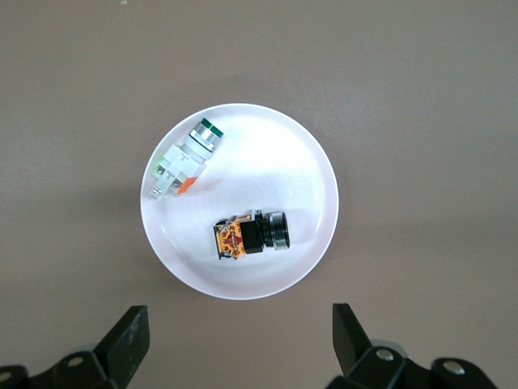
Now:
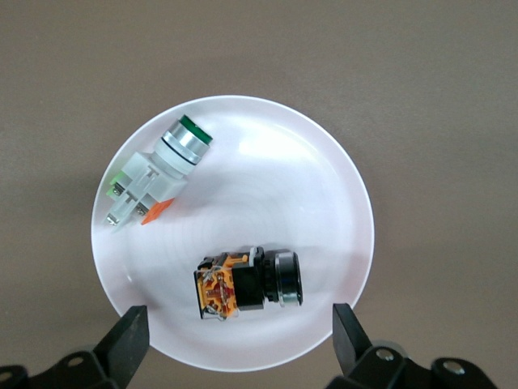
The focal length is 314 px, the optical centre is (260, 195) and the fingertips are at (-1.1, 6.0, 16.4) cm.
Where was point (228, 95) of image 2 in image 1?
[234, 103]
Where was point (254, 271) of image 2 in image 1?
[255, 224]
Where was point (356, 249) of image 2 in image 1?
[327, 208]
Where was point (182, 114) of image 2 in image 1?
[202, 117]
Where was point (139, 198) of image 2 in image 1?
[176, 175]
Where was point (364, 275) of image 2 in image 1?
[333, 225]
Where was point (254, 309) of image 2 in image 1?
[256, 252]
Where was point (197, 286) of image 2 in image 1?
[216, 236]
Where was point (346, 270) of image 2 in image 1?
[321, 224]
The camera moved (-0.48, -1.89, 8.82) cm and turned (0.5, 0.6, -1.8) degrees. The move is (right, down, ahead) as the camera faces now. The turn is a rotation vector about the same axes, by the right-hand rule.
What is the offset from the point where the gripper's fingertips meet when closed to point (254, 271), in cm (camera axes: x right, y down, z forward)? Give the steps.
Same point in image 1: (255, 224)
Lens distortion: small
With the camera's turn undone = (255, 224) rotated by (-0.5, -0.6, 1.8) degrees = (251, 227)
Parallax in y = 227 - 271 = -44 px
Pixels from centre = 227 - 195 = 32 px
Depth = (focal length * move down - pixels from centre * move ahead) / parallax = (314 * (-1.89) - 32 * 8.82) / (-44) = (-593.46 - 282.24) / (-44) = -875.7 / (-44) = 19.9 cm
Right of the camera = (x - centre x) * depth / focal length = (254 - 260) * 19.9 / 314 = -0.4 cm
Down from the camera = (y - centre y) * depth / focal length = (271 - 195) * 19.9 / 314 = 4.8 cm
Offset = (right, down, depth) - fingertips = (-0.4, 4.8, 19.9) - (-1.1, 6.0, 16.4) = (0.7, -1.2, 3.5) cm
Would the fingertips close on that exact spot? no
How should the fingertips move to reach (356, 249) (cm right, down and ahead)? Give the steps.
Same point in image 1: (327, 208)
Lens distortion: small
With the camera's turn undone = (327, 208) rotated by (-0.5, -0.6, 1.8) degrees = (323, 213)
Parallax in y = 213 - 249 = -36 px
Pixels from centre = 213 - 195 = 18 px
Depth = (focal length * move down - pixels from centre * move ahead) / parallax = (314 * (-1.89) - 18 * 8.82) / (-36) = (-593.46 - 158.76) / (-36) = -752.22 / (-36) = 20.9 cm
Right of the camera = (x - centre x) * depth / focal length = (356 - 260) * 20.9 / 314 = 6.4 cm
Down from the camera = (y - centre y) * depth / focal length = (249 - 195) * 20.9 / 314 = 3.6 cm
Offset = (right, down, depth) - fingertips = (6.4, 3.6, 20.9) - (-1.1, 6.0, 16.4) = (7.5, -2.4, 4.5) cm
Would the fingertips close on that exact spot? no
